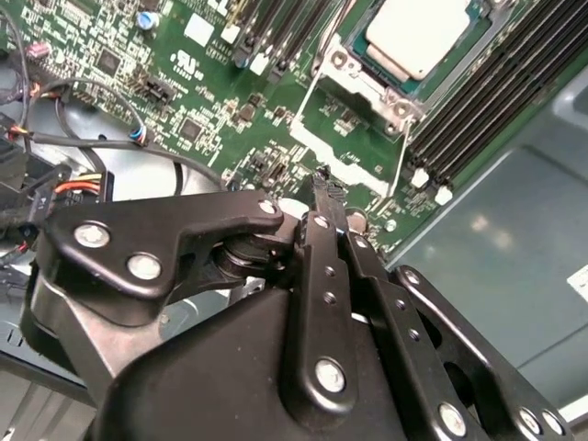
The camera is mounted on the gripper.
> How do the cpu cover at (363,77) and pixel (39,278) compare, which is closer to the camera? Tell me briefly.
Looking at the cpu cover at (363,77) and pixel (39,278), the camera sits closer to pixel (39,278).
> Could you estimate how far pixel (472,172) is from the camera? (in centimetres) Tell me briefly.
Pixel (472,172) has a depth from the camera of 23.1 cm.
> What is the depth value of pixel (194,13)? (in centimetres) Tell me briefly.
The distance from the camera to pixel (194,13) is 19.5 cm.
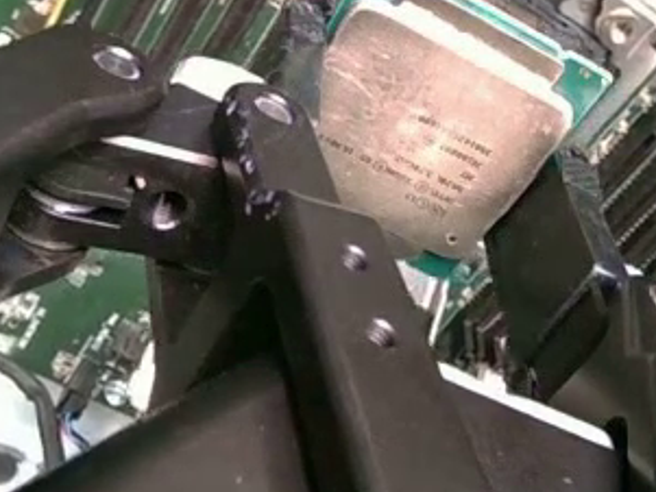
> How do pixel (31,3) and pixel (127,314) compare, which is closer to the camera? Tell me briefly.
Looking at pixel (31,3) and pixel (127,314), the camera sits closer to pixel (31,3).
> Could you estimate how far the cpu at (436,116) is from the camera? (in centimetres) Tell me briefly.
The cpu at (436,116) has a depth from the camera of 13.7 cm.
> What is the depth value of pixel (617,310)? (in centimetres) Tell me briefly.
The distance from the camera to pixel (617,310) is 11.8 cm.
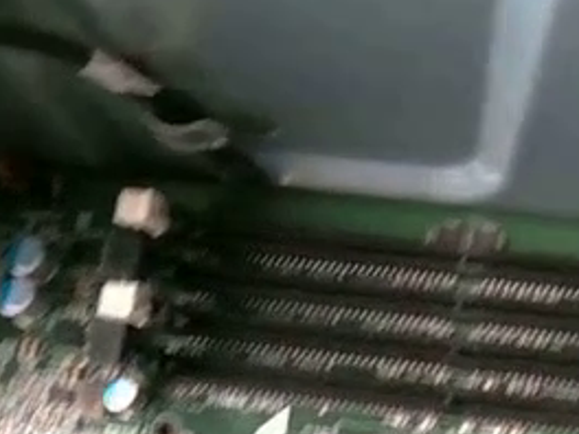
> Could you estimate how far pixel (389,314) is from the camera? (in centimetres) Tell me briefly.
Pixel (389,314) has a depth from the camera of 18.6 cm.
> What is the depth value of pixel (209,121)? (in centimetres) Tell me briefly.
The distance from the camera to pixel (209,121) is 18.3 cm.
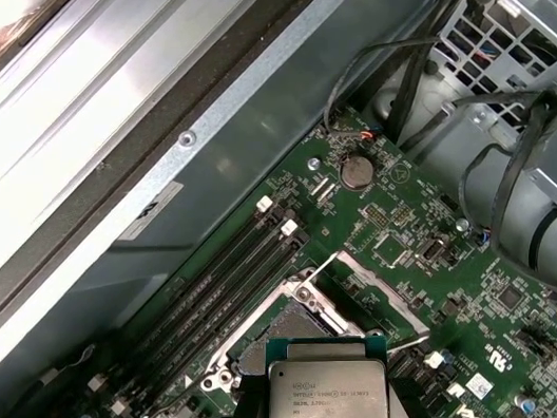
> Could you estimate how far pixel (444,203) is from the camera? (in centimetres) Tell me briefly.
Pixel (444,203) has a depth from the camera of 25.8 cm.
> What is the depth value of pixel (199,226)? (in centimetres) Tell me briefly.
The distance from the camera to pixel (199,226) is 24.0 cm.
